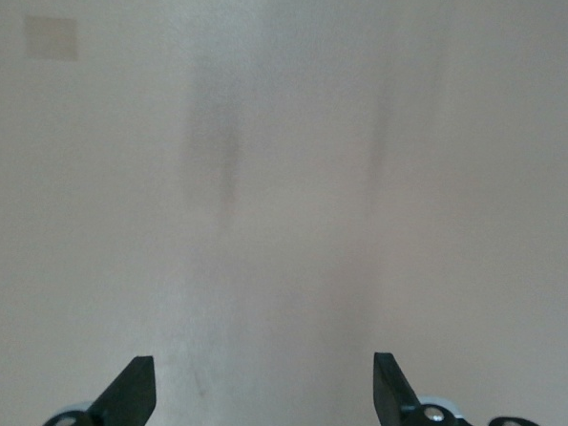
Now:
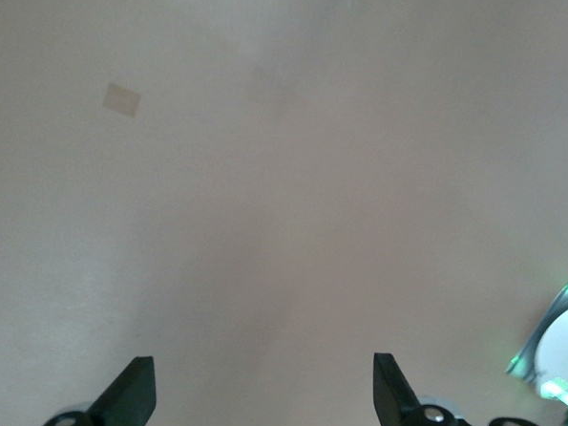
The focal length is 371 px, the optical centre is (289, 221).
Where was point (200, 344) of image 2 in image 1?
[298, 383]
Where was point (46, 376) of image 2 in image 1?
out of view
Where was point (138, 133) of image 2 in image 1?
[93, 80]
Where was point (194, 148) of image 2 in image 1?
[182, 75]
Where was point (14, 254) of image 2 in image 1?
out of view
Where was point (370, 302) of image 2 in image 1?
[550, 239]
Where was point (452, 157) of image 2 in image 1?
out of view
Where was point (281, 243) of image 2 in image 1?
[369, 185]
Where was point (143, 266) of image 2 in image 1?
[172, 287]
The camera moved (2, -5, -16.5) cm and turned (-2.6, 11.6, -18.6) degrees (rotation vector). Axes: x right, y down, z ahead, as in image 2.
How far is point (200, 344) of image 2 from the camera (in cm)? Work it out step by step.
Same point in image 1: (298, 383)
Lens distortion: small
Without the rotation = (298, 383) rotated by (2.6, -11.6, 18.6) degrees = (173, 350)
Shift in x = 173 - 200 = -27 px
Pixels from centre = 173 - 289 = -116 px
Depth = (focal length * move right - pixels from centre * move ahead) / shift = (371 * 2 - (-116) * (-16.5)) / (-27) = (742 - 1914) / (-27) = -1172 / (-27) = 43.4 cm
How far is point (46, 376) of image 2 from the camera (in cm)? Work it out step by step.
Same point in image 1: out of view, so can't triangulate
Depth ~ 40.0 cm
